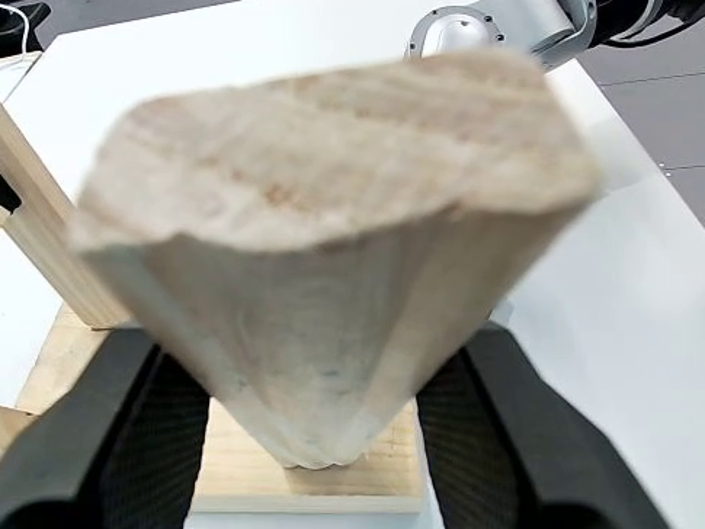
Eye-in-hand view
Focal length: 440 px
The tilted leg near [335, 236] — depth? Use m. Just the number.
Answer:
0.041
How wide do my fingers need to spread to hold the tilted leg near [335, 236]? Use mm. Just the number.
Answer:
55
